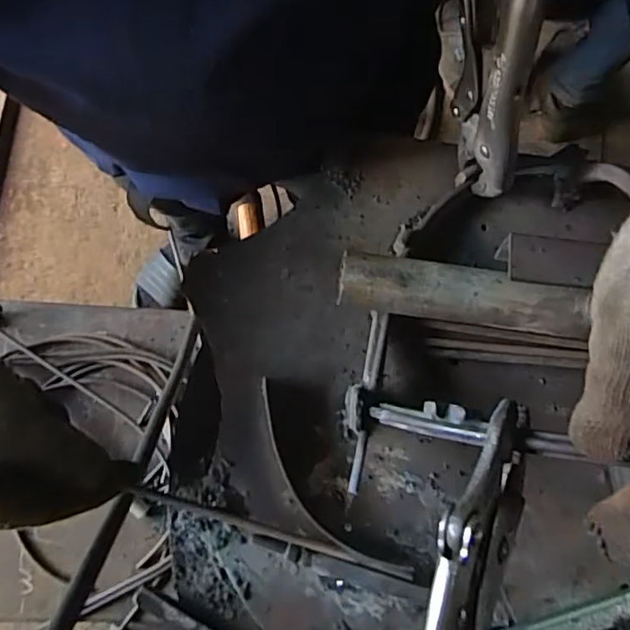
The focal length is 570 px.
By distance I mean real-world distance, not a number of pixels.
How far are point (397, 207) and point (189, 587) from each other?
0.855ft

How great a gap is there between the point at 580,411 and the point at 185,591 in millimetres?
248

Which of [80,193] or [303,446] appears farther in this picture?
[80,193]

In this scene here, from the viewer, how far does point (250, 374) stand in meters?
0.349

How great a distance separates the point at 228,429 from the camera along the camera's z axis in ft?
1.120

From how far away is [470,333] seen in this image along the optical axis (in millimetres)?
355

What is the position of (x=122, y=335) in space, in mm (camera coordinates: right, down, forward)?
(-216, 22, 651)

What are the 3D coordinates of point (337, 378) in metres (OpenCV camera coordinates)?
(0.013, 0.037, 0.350)

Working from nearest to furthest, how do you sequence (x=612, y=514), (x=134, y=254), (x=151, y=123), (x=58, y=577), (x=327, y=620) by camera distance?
(x=612, y=514) < (x=151, y=123) < (x=327, y=620) < (x=58, y=577) < (x=134, y=254)

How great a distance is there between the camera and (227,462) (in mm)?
339

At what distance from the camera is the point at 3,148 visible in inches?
46.76

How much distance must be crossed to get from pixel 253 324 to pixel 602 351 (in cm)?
19.7

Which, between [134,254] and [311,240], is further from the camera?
[134,254]

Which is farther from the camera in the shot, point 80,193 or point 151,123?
point 80,193

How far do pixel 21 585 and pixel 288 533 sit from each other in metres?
0.415

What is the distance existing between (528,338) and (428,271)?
8.4cm

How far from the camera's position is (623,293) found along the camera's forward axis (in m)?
0.212

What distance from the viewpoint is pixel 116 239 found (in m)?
1.182

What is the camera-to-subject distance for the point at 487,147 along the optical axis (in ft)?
0.991

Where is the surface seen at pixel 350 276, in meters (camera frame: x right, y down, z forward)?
(0.019, -0.022, 0.311)

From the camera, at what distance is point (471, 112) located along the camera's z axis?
30.4 centimetres

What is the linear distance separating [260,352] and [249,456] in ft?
0.195

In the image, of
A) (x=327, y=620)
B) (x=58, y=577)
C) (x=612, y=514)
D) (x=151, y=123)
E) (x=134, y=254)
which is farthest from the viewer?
(x=134, y=254)
